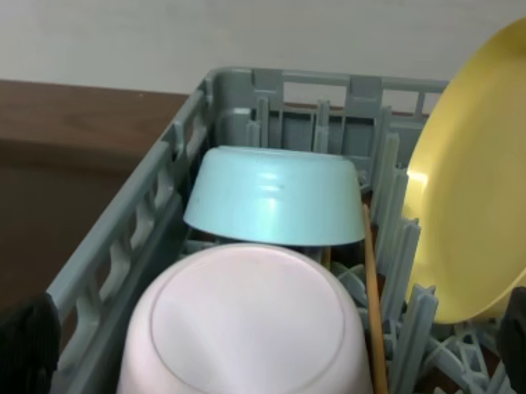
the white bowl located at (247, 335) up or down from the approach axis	Down
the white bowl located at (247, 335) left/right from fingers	Left: 0.010 m
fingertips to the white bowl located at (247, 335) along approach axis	0.063 m
